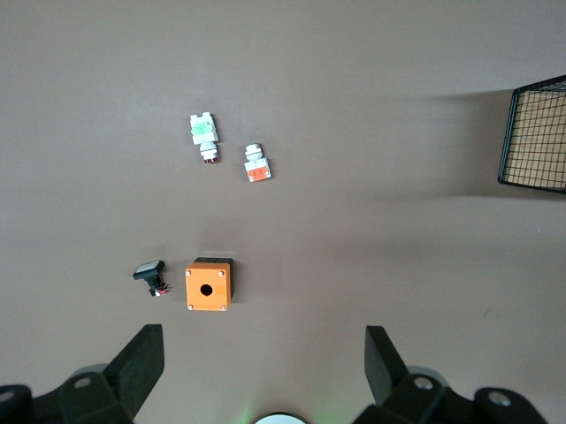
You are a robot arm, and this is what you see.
how about the point at [302, 336], is it farther than 500mm from the camera

yes

Length of the straight line joining the point at [273, 374] and the point at [201, 114] (mm)?

529

Which sits closer to the camera, the point at [273, 374] or the point at [201, 114], in this frame?

point at [201, 114]

Can you tell me which is farther away, the point at [310, 55] or the point at [380, 313]?

point at [380, 313]

What's the depth of the point at [107, 327] in this frame (mm)?

692

I'd like the distance from the camera to the point at [72, 83]. [mm]

598

